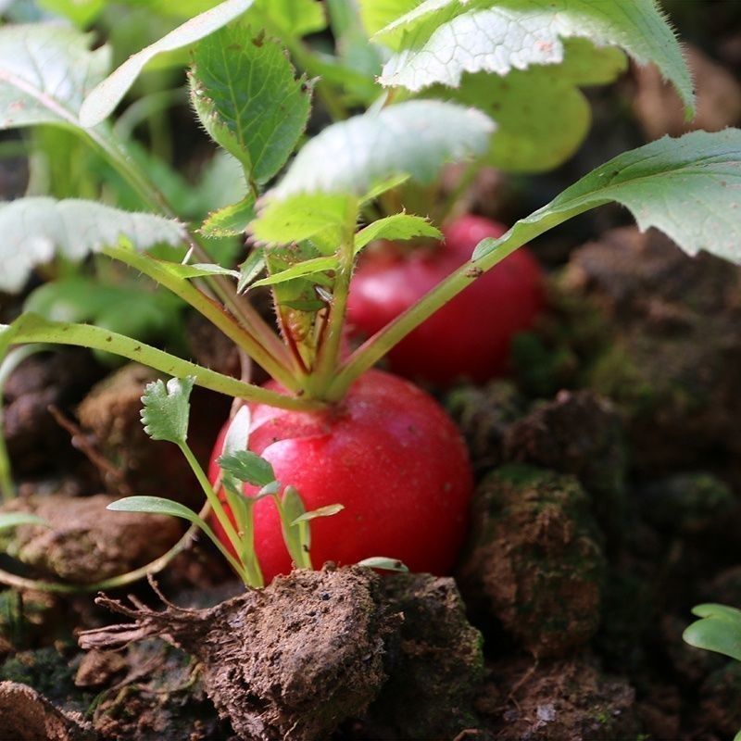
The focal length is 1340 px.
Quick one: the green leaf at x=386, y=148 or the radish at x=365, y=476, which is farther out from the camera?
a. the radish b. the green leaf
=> a
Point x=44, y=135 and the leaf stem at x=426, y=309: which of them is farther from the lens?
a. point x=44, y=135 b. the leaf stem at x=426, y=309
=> a
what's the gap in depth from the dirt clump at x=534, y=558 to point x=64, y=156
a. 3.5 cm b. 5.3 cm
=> b
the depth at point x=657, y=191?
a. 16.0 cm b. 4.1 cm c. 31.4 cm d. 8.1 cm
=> a
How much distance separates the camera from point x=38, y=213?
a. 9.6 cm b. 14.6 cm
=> b
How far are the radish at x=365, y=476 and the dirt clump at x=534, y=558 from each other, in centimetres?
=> 2.6 cm
